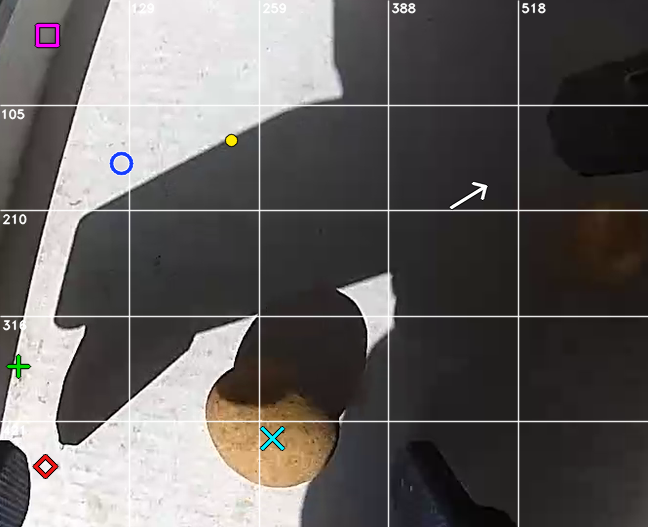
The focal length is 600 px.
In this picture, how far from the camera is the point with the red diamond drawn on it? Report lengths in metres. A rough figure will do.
~0.12 m

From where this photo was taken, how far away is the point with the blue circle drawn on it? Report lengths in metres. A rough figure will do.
~0.14 m

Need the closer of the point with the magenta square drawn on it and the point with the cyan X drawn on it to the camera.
The point with the cyan X drawn on it

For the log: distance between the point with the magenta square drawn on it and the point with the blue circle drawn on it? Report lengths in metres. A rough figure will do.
~0.04 m

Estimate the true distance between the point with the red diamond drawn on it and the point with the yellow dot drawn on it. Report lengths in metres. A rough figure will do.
~0.09 m

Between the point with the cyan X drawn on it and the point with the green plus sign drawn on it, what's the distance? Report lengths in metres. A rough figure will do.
~0.06 m

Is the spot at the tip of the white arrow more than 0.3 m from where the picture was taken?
No

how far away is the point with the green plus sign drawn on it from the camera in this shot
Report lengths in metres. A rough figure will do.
~0.13 m

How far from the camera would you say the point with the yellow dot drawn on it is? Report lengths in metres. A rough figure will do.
~0.15 m

